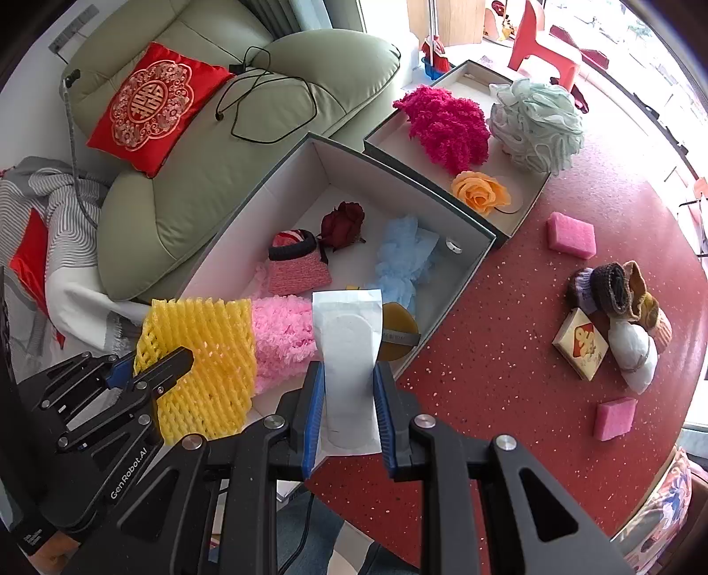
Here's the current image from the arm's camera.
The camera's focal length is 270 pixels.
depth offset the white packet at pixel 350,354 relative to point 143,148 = -41.1 centimeters.
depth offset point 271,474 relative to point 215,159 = -43.3 centimeters.
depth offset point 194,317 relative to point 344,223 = -10.8 centimeters.
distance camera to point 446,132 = 24.6 centimeters.
